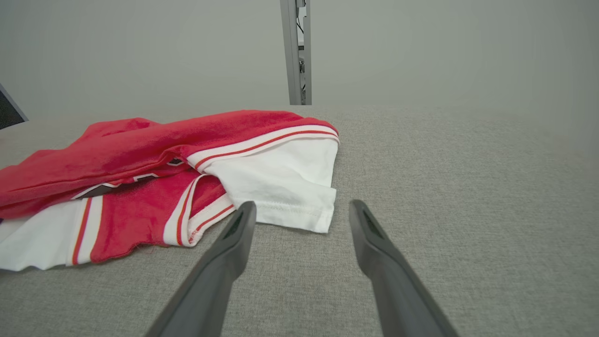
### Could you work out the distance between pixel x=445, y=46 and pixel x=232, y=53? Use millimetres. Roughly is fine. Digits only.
541

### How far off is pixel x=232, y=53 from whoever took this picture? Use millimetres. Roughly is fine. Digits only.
612

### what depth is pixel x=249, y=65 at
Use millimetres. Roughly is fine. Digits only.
630

